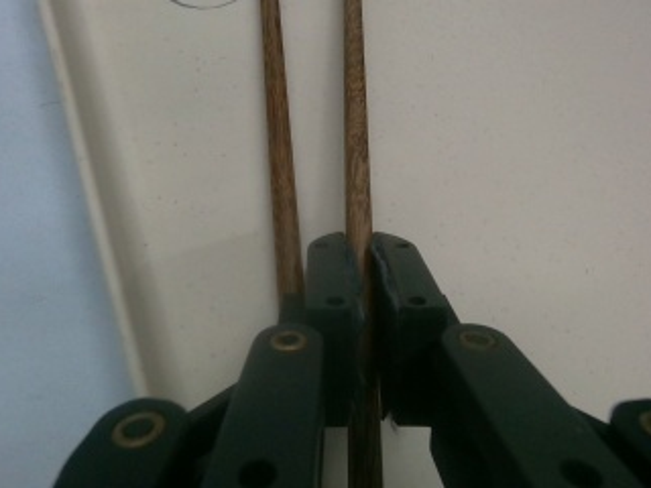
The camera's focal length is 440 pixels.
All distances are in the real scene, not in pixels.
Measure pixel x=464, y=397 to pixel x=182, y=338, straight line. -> 0.065 m
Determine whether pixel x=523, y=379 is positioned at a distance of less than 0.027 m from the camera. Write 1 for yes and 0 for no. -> 0
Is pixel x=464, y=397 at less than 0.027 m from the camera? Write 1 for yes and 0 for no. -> 0
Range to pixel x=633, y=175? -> 0.155 m
